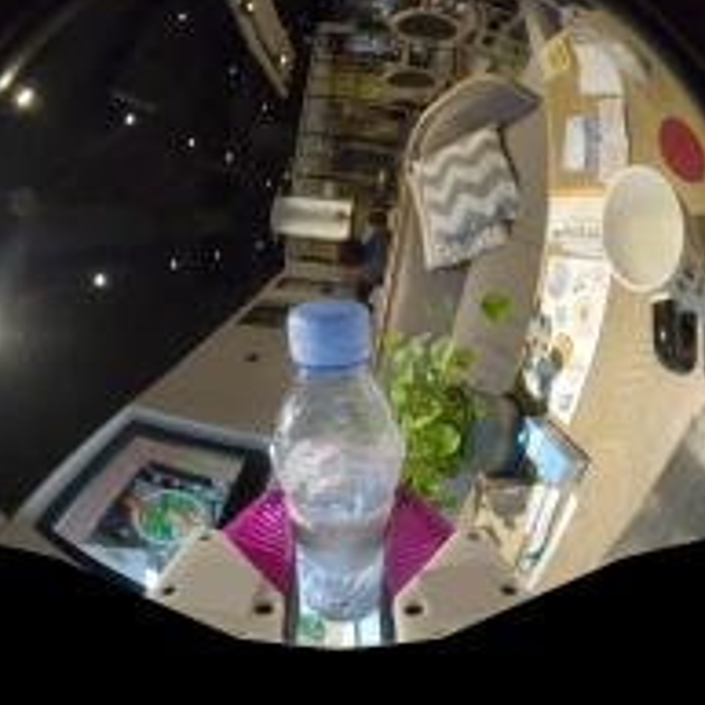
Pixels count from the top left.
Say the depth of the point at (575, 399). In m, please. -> 0.33 m
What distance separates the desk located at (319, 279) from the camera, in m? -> 6.20 m
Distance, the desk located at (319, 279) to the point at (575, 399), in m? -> 6.13 m
